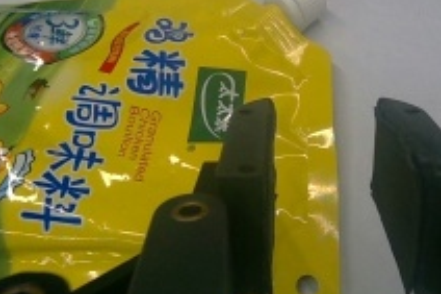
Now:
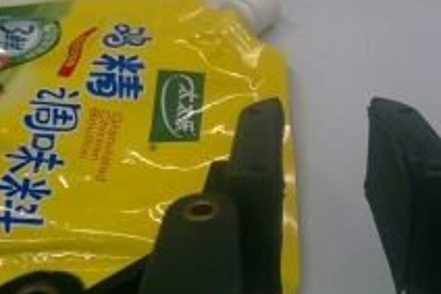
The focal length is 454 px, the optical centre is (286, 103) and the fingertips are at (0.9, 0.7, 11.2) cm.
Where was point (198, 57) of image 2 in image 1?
[240, 54]
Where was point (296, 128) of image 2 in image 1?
[340, 130]
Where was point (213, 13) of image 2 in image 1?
[256, 8]
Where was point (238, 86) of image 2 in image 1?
[280, 85]
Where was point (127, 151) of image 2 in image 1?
[166, 150]
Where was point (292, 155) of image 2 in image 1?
[334, 160]
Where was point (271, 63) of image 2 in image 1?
[314, 61]
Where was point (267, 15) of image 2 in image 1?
[312, 11]
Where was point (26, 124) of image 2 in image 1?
[67, 120]
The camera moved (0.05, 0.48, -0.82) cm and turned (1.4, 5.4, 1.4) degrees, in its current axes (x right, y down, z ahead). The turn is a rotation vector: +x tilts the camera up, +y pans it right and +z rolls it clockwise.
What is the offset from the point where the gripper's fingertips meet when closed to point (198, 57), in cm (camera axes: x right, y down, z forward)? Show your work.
Match in image 1: (240, 54)
Lens distortion: small
Corrected for the turn = (240, 54) rotated by (-1.4, -5.4, -1.4) degrees = (195, 66)
Parallax in y = 66 - 57 = 9 px, too small to triangulate
Depth by eye ~ 19.3 cm
Right of the camera = (x - centre x) * depth / focal length = (198 - 286) * 19.3 / 454 = -3.7 cm
Down from the camera = (y - centre y) * depth / focal length = (57 - 103) * 19.3 / 454 = -2.0 cm
From the fingertips = (right, down, depth) - fingertips = (-3.7, -2.0, 19.3) - (0.9, 0.7, 11.2) = (-4.6, -2.7, 8.1) cm
Is that point where the fingertips would close? no
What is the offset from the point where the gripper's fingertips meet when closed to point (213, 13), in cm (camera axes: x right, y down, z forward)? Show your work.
Match in image 1: (256, 8)
Lens distortion: small
Corrected for the turn = (256, 8) rotated by (-1.4, -5.4, -1.4) degrees = (211, 20)
Parallax in y = 20 - 13 = 7 px, too small to triangulate
Depth by eye ~ 21.0 cm
Right of the camera = (x - centre x) * depth / focal length = (213 - 286) * 21.0 / 454 = -3.4 cm
Down from the camera = (y - centre y) * depth / focal length = (13 - 103) * 21.0 / 454 = -4.2 cm
From the fingertips = (right, down, depth) - fingertips = (-3.4, -4.2, 21.0) - (0.9, 0.7, 11.2) = (-4.3, -4.9, 9.8) cm
Is that point where the fingertips would close? no
